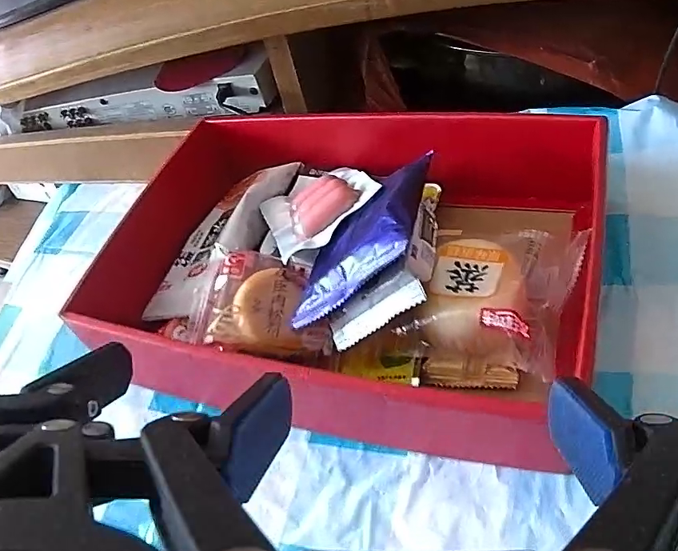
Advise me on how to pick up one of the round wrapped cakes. Grip it gently to avoid crushing it.
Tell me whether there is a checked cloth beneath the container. Yes, a blue and white checked cloth lies under it.
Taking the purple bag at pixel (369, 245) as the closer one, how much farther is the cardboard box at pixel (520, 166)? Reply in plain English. Estimated 7.3 cm.
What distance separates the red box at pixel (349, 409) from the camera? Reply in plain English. I'd say 26.1 cm.
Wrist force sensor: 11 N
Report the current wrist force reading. 11 N
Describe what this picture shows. A red open box holding assorted wrapped snacks sits on a blue and white checked cloth, with black gripper jaws with blue pads in the foreground.
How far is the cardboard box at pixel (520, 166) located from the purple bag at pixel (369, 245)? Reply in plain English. Around 13.1 cm, point to point.
